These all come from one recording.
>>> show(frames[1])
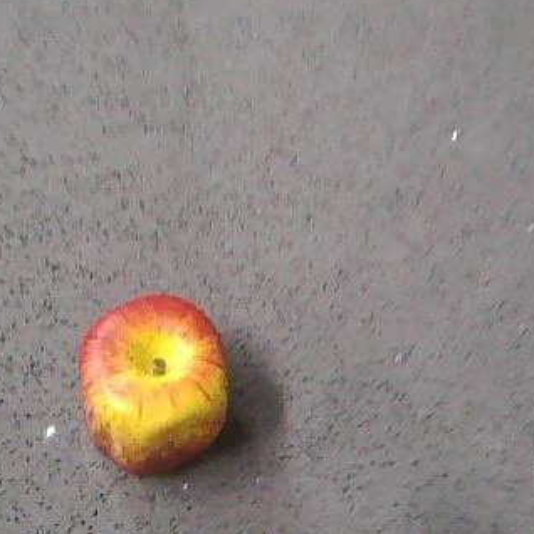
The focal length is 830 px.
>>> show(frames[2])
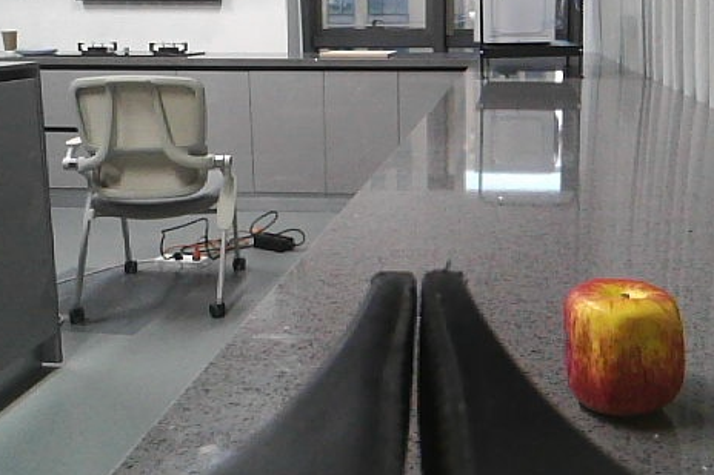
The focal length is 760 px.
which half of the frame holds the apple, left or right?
Right.

